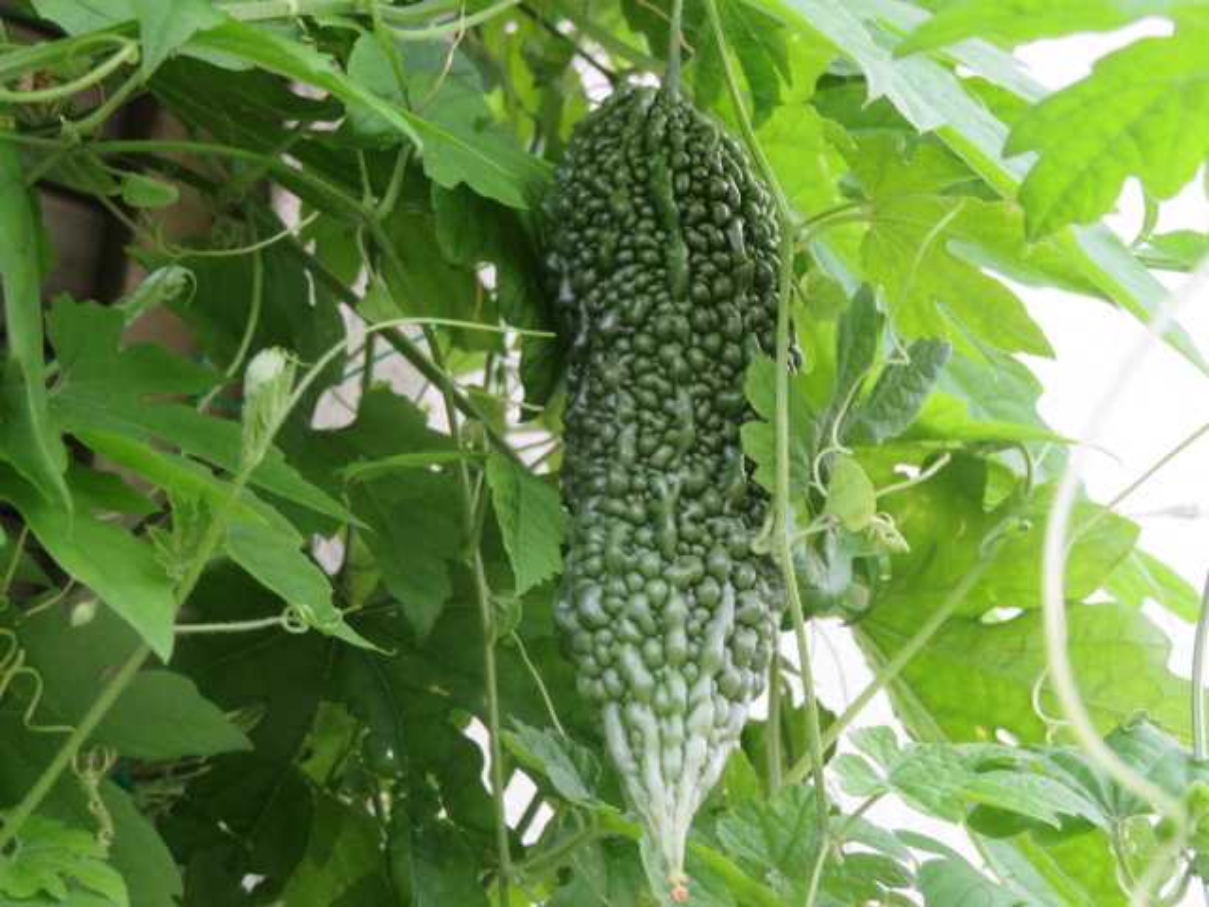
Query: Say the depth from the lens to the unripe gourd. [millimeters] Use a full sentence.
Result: The range from the camera to the unripe gourd is 735 millimetres.
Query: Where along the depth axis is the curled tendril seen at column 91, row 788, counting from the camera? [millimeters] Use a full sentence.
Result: The range from the camera to the curled tendril seen at column 91, row 788 is 735 millimetres.
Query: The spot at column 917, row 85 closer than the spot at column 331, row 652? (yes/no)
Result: yes
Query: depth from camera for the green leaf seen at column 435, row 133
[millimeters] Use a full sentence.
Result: The green leaf seen at column 435, row 133 has a depth from the camera of 755 millimetres.
